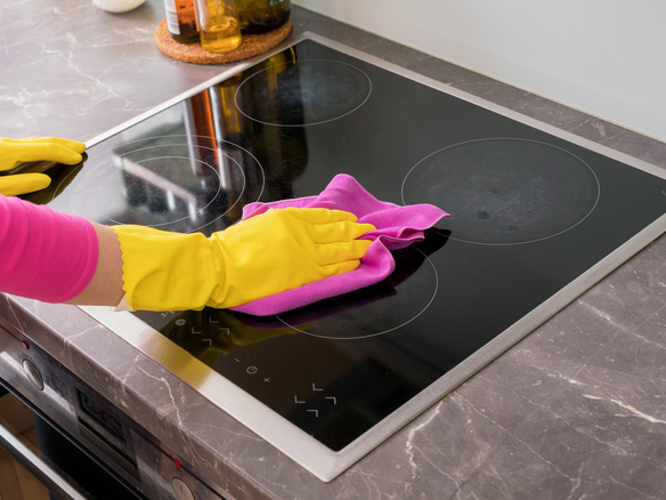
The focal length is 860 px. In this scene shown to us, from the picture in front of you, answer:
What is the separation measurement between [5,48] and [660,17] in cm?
107

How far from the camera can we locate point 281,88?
1.37 m

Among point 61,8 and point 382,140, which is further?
point 61,8

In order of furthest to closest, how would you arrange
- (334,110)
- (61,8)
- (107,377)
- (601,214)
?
(61,8) → (334,110) → (601,214) → (107,377)

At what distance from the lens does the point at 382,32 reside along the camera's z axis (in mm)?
1477

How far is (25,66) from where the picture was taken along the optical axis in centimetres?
144

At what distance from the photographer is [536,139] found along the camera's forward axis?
120cm

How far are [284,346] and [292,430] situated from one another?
0.41 ft

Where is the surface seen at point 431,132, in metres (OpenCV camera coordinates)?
(0.14, -0.17, 1.24)

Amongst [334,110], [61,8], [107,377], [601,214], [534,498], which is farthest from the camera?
[61,8]

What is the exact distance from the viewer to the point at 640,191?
1.10m

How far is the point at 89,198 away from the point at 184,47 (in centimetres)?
40

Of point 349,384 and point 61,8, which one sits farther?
point 61,8

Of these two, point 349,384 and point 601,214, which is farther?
point 601,214

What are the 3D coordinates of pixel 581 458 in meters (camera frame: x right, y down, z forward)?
(0.23, 0.19, 0.79)

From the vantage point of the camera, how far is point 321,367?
2.91ft

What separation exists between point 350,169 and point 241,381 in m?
0.41

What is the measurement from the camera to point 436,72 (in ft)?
4.50

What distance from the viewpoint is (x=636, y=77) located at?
3.93ft

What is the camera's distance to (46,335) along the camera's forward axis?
0.97 meters

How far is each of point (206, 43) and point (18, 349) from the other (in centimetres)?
60

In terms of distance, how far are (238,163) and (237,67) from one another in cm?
27

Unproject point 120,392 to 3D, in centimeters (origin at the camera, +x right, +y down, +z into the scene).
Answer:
(-22, 15, 90)
